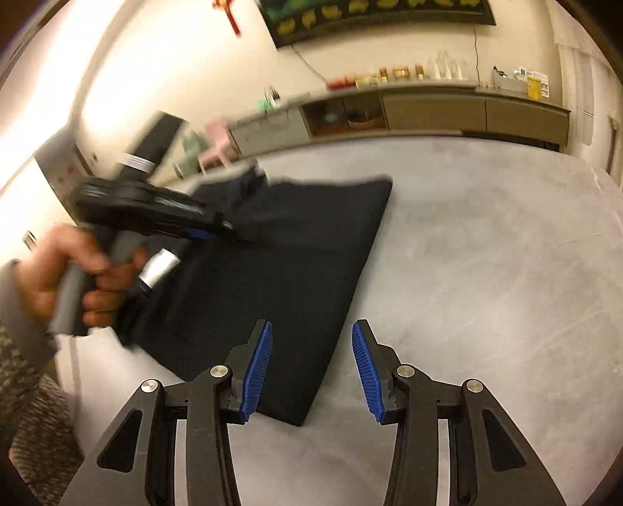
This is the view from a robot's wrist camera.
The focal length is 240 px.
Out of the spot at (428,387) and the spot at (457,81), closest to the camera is the spot at (428,387).
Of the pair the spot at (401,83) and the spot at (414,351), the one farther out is the spot at (401,83).
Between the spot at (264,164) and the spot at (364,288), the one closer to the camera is the spot at (364,288).
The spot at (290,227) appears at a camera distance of 25.0 centimeters.
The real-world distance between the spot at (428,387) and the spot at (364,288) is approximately 13.3 centimeters.
